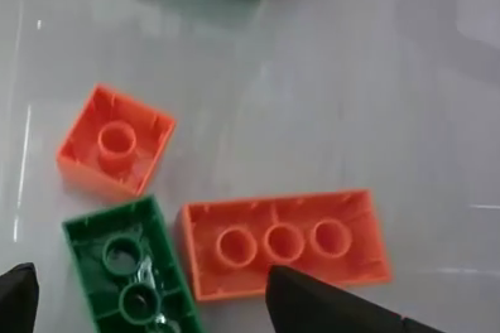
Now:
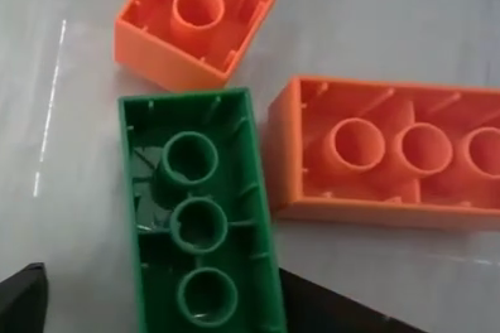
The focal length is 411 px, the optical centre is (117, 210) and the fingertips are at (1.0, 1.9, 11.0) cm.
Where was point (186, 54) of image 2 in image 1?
[109, 178]
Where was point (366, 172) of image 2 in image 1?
[246, 266]
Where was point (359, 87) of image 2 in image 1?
[231, 205]
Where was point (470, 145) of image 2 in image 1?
[316, 235]
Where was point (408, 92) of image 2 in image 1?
[268, 203]
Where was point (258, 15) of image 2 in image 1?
[161, 142]
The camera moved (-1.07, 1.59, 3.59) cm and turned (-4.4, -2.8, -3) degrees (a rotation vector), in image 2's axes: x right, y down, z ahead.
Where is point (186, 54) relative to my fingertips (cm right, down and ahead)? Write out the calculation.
Match in image 1: (109, 178)
Lens distortion: small
Corrected for the turn = (109, 178) rotated by (4.4, 2.8, 3) degrees = (132, 146)
Parallax in y = 146 - 54 = 92 px
Pixels from centre = 146 - 210 = -64 px
Depth = (focal length × move down - pixels from centre × move ahead) / parallax = (411 × 1.59 - (-64) × 3.59) / 92 = (653.49 - (-229.76)) / 92 = 883.25 / 92 = 9.6 cm
Right of the camera = (x - centre x) × depth / focal length = (186 - 117) × 9.6 / 411 = 1.6 cm
Down from the camera = (y - centre y) × depth / focal length = (54 - 210) × 9.6 / 411 = -3.6 cm
Offset = (right, down, depth) - fingertips = (1.6, -3.6, 9.6) - (1.0, 1.9, 11.0) = (0.6, -5.5, -1.4) cm
Between the fingers? no
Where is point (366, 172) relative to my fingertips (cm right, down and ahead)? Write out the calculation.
Match in image 1: (246, 266)
Lens distortion: small
Corrected for the turn = (246, 266) rotated by (4.4, 2.8, 3) degrees = (265, 242)
Parallax in x = 265 - 366 = -101 px
Pixels from centre = 265 - 117 = 148 px
Depth = (focal length × move right - pixels from centre × move ahead) / parallax = (411 × (-1.07) - 148 × 3.59) / (-101) = (-439.77 - 531.32) / (-101) = -971.09 / (-101) = 9.6 cm
Right of the camera = (x - centre x) × depth / focal length = (366 - 117) × 9.6 / 411 = 5.8 cm
Down from the camera = (y - centre y) × depth / focal length = (172 - 210) × 9.6 / 411 = -0.9 cm
Offset = (right, down, depth) - fingertips = (5.8, -0.9, 9.6) - (1.0, 1.9, 11.0) = (4.8, -2.8, -1.4) cm
Between the fingers? no
